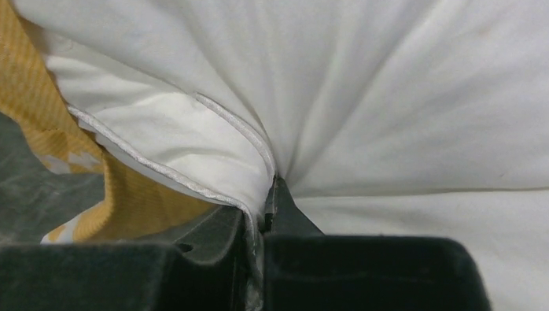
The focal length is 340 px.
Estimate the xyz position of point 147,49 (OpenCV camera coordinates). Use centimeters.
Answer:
(-4.9, -4.1, 13.1)

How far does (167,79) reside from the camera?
0.439 ft

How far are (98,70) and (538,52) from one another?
7.36 inches

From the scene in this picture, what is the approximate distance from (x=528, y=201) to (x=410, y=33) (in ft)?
0.327

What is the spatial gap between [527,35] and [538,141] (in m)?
0.048

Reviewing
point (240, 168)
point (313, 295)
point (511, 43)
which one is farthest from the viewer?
point (511, 43)

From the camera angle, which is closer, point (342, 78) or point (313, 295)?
point (313, 295)

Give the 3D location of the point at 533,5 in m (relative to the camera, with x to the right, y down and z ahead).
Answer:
(0.112, -0.064, 0.142)

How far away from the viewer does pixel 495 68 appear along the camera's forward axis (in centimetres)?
14.8

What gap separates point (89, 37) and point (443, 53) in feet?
0.480

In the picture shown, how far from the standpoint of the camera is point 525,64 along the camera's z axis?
0.147 metres

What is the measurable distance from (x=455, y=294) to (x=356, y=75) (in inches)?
5.13

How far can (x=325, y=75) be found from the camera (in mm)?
149

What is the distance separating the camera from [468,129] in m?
0.154

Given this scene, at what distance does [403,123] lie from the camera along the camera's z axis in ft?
0.513

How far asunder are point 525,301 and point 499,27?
5.27 inches

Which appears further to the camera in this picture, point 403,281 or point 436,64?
point 436,64

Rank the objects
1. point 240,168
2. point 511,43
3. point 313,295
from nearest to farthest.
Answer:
point 313,295 < point 240,168 < point 511,43

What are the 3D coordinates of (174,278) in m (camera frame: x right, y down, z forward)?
(-0.011, 0.013, 0.036)

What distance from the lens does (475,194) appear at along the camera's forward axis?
0.541 feet

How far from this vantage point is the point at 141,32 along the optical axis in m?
0.130

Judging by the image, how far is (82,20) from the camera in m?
0.127

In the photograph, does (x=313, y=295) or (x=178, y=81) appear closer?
(x=313, y=295)
